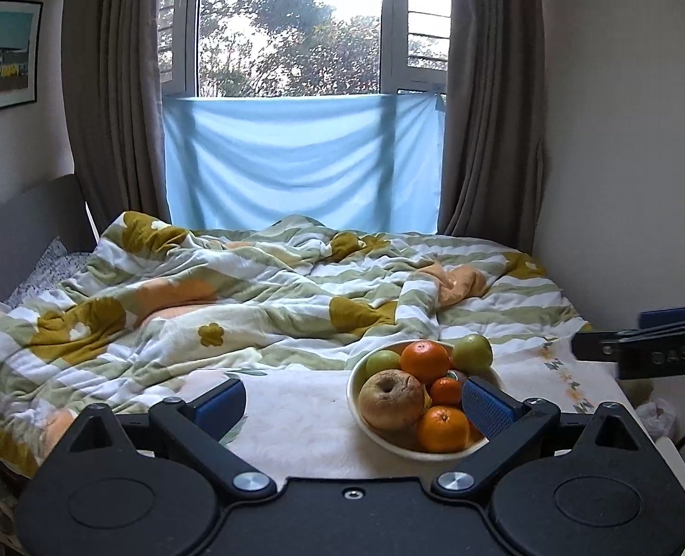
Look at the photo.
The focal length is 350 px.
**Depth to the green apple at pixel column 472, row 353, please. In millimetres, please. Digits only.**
400

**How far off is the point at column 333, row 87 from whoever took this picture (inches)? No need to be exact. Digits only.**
54

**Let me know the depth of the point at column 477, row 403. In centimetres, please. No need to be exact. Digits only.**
12

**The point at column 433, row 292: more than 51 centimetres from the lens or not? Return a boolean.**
true

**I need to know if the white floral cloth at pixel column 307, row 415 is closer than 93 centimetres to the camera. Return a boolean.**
true

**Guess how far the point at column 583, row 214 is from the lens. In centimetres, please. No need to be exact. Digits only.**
103

